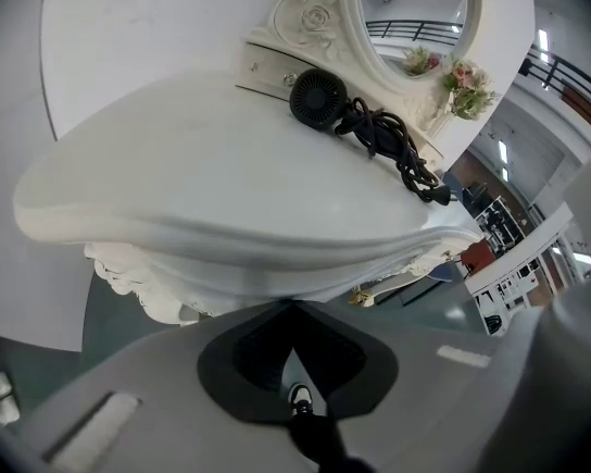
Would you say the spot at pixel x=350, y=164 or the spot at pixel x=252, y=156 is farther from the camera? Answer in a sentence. The spot at pixel x=350, y=164 is further.
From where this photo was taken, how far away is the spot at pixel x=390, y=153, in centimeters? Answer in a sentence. Its depth is about 18.5 cm.
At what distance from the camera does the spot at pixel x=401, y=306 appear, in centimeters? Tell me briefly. About 110.4 cm.
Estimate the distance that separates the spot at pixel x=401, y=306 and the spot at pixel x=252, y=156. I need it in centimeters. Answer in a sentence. I'd say 143.2 cm.
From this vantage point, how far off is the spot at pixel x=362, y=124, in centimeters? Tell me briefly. Depth: 17.1 cm.
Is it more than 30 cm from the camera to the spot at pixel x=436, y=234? Nope.
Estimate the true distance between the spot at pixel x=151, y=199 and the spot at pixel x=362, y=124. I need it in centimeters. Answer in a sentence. I get 22.3 cm.
